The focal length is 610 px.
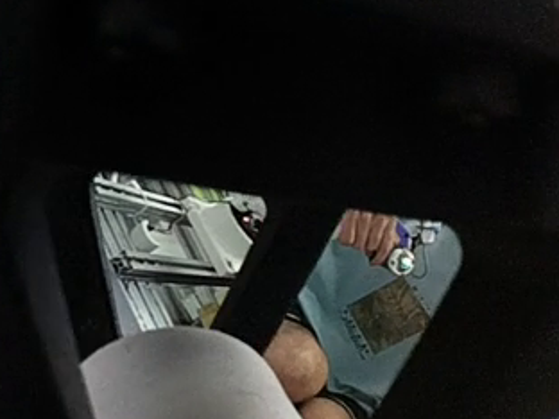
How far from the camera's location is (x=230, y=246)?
3.330 feet

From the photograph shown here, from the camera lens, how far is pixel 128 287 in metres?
0.780

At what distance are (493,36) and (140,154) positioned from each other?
0.074ft

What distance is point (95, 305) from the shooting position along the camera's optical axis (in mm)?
108

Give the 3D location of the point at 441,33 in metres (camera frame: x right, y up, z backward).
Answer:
(0.010, 0.010, -0.034)

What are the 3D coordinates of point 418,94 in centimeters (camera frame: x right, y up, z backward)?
(0.8, 0.7, -3.6)

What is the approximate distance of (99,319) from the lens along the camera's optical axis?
10.9 cm

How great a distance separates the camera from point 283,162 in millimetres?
37

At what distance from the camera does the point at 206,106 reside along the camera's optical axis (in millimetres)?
35

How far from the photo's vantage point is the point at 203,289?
98.0 cm

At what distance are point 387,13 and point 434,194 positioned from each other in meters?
0.012

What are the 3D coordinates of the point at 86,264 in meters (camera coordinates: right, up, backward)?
(-0.034, -0.010, -0.105)

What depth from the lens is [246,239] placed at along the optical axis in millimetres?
1020

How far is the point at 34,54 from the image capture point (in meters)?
0.031
